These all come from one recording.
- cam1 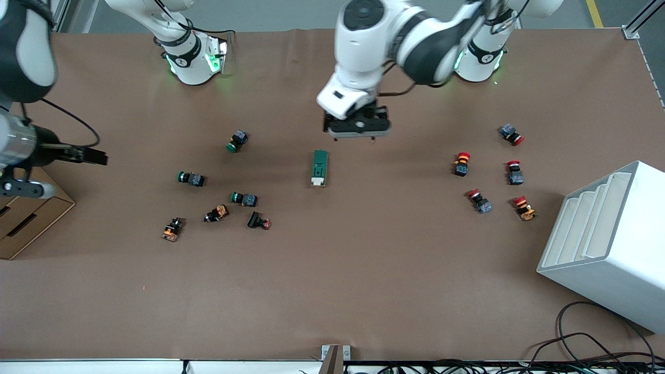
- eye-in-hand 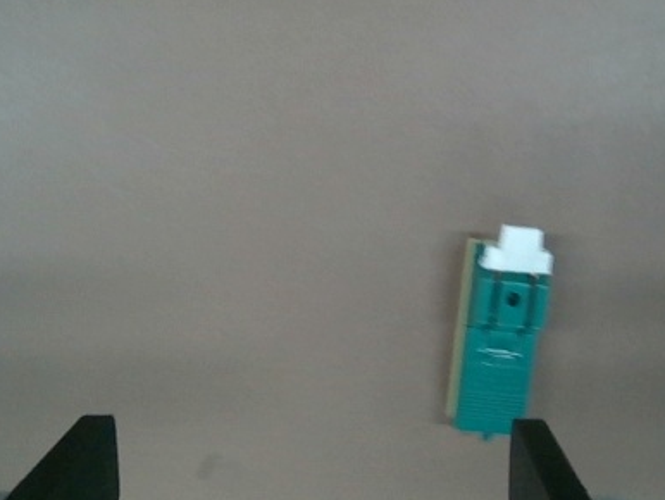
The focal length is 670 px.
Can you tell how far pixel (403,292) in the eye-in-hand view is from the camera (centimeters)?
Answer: 44.7 cm
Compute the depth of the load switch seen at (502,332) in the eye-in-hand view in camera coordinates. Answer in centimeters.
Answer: 41.3 cm
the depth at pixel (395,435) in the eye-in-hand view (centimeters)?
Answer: 45.8 cm
